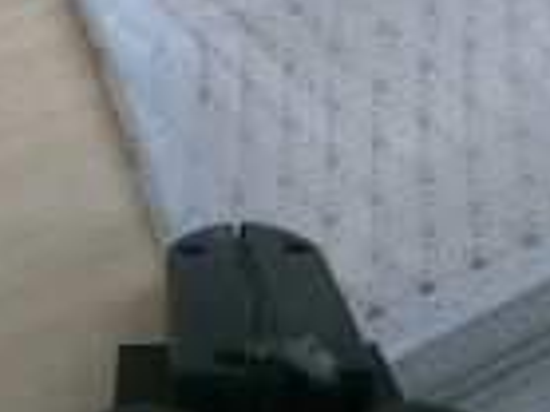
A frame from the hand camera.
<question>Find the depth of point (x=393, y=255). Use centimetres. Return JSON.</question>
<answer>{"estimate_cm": 12.3}</answer>
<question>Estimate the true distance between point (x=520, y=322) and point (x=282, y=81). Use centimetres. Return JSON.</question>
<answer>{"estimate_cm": 4.6}</answer>
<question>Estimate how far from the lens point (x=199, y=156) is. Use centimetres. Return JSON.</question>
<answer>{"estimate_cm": 11.9}</answer>
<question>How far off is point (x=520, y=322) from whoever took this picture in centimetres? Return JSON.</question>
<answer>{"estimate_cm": 11.6}</answer>
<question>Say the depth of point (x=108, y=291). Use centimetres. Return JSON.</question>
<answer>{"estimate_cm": 11.3}</answer>
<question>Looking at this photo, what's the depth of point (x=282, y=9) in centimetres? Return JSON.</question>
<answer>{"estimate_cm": 12.7}</answer>
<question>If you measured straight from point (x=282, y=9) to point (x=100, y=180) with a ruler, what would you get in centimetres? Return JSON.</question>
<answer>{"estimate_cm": 3.7}</answer>
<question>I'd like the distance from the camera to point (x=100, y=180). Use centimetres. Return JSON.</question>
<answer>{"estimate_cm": 11.4}</answer>
